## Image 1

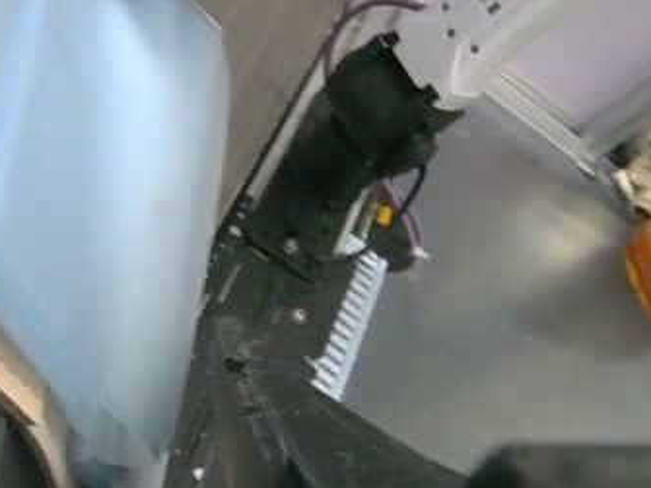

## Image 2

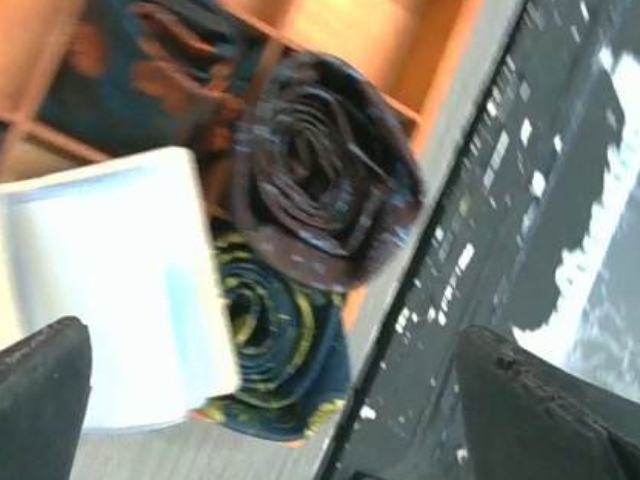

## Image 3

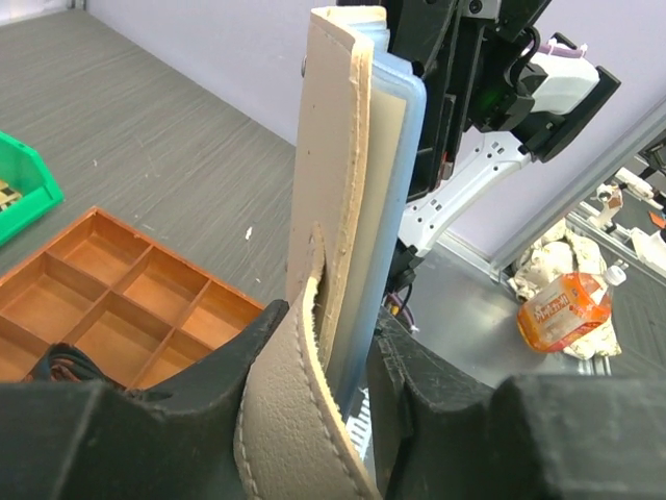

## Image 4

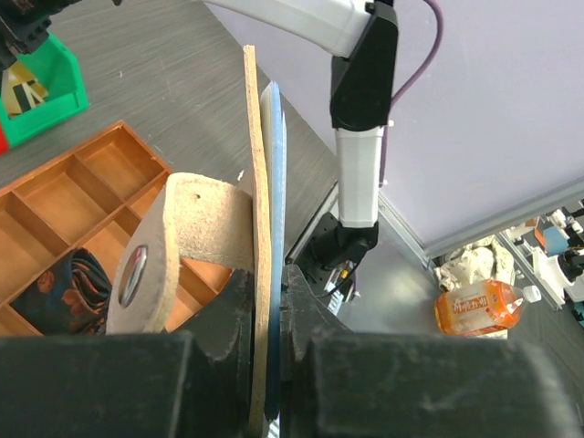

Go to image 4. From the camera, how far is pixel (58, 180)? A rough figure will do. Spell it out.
forty-six centimetres
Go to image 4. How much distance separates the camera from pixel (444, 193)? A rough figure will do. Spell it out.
ninety centimetres
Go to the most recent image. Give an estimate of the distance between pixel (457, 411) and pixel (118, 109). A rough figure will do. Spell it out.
sixty-three centimetres
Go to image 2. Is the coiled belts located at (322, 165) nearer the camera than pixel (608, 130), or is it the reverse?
the coiled belts located at (322, 165)
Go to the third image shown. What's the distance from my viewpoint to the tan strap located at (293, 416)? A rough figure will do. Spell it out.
eight centimetres
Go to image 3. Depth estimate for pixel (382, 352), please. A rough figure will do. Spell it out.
ten centimetres
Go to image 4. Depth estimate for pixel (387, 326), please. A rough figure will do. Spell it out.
seventy-seven centimetres
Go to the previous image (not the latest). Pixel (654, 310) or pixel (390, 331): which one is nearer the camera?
pixel (390, 331)
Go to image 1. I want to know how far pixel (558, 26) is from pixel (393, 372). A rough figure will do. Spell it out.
forty-three centimetres
